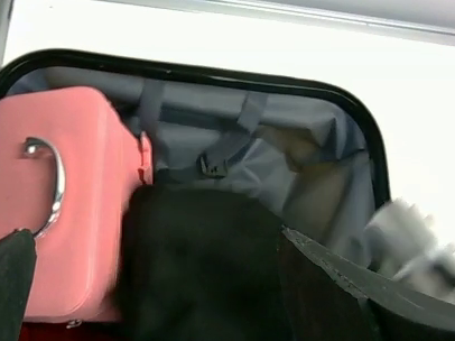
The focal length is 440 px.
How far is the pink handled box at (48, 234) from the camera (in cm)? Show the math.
Actual size ≈ 19.6 cm
Edge pixels: (29, 320), (81, 87)
Size in pixels = √((81 − 29)² + (320 − 87)²) = 239 px
Distance = focal length × actual size ÷ size in pixels = 440 × 19.6 ÷ 239 = 36.1 cm
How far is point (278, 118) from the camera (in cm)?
49.8
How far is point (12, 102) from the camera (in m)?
0.397
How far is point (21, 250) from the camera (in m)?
0.136
